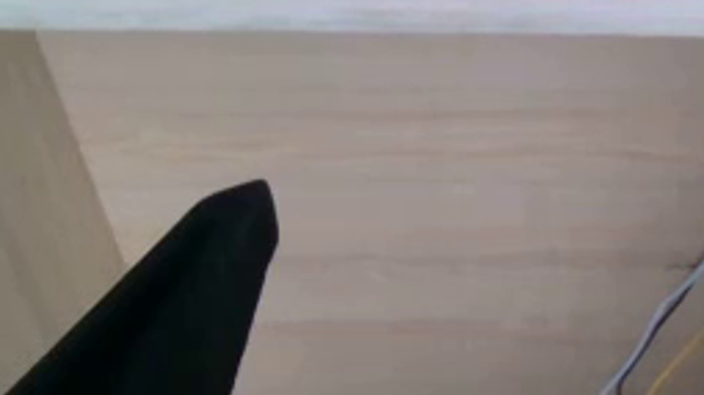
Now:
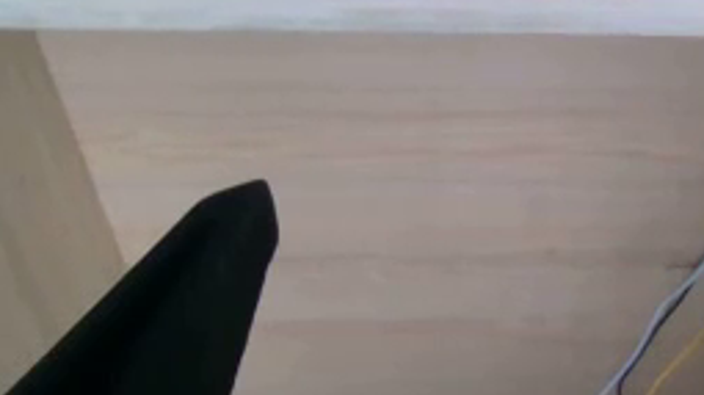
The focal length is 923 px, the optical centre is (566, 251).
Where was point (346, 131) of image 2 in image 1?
[346, 131]
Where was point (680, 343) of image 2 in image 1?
[680, 344]
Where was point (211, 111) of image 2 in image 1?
[211, 112]
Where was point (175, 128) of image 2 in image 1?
[175, 129]
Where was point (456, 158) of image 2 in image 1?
[456, 159]
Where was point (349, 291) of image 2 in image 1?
[349, 291]
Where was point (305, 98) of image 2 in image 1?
[305, 98]
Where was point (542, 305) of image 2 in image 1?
[542, 305]
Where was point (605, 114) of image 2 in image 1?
[605, 115]
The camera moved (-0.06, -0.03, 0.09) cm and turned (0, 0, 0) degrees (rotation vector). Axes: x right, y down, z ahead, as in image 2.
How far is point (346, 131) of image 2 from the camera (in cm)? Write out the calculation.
Same point in image 1: (346, 131)
Lens distortion: small
Corrected for the turn = (346, 131) rotated by (0, 0, 0) degrees = (346, 131)
Disparity in x = 346 - 346 = 0 px, too small to triangulate
Estimated depth ≈ 86.0 cm
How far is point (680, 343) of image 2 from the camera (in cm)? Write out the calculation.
Same point in image 1: (680, 344)
Lens distortion: small
Corrected for the turn = (680, 344) rotated by (0, 0, 0) degrees = (680, 344)
Disparity in y = 344 - 343 = 1 px, too small to triangulate
Estimated depth ≈ 114.5 cm
